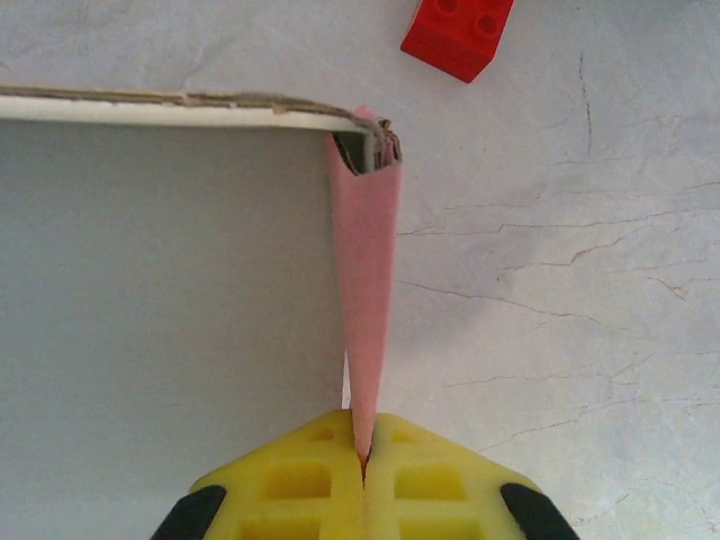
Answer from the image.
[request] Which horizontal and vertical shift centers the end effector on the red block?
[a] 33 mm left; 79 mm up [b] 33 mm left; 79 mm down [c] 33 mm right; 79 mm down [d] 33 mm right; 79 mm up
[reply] [d]
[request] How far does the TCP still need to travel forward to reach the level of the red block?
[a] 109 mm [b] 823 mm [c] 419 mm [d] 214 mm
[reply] [a]
